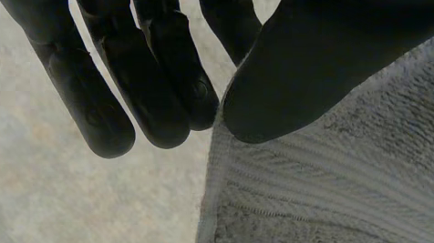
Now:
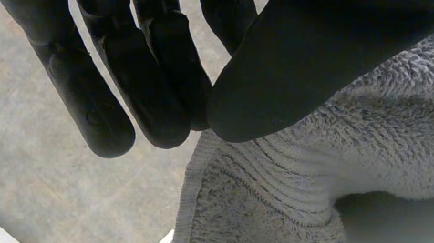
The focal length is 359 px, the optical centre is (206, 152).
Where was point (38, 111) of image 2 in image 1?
[57, 214]
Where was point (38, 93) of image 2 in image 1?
[58, 197]
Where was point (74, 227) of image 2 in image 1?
out of view
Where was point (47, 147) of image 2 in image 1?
out of view
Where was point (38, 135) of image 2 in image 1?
[54, 238]
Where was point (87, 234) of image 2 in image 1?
out of view
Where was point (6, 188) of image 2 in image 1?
out of view
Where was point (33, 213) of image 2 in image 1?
out of view
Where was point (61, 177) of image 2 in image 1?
out of view
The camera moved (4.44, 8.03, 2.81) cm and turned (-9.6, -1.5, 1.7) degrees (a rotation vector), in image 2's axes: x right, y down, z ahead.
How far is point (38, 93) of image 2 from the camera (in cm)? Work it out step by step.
In image 1: (58, 197)
Lens distortion: small
Without the rotation = (58, 197) rotated by (9.6, 1.5, -1.7) degrees = (70, 141)
Shift in y = 141 - 93 = 48 px
Pixels from centre = 141 - 152 = -11 px
Depth = (focal length * move down - pixels from centre * move ahead) / shift = (359 * 8.03 - (-11) * 2.81) / 48 = (2882.77 - (-30.91)) / 48 = 2913.68 / 48 = 60.7 cm
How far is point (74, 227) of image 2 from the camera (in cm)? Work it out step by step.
In image 1: out of view, so can't triangulate
Estimated depth ≈ 64.0 cm
